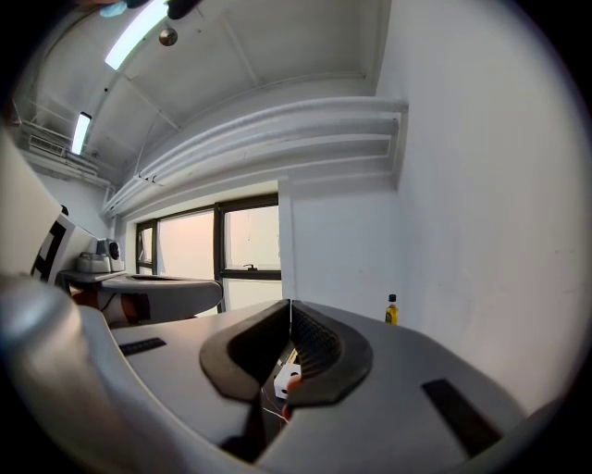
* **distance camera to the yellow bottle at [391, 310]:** 0.52 meters
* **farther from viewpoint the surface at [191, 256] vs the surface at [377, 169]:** the surface at [191, 256]
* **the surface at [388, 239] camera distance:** 1.01 meters
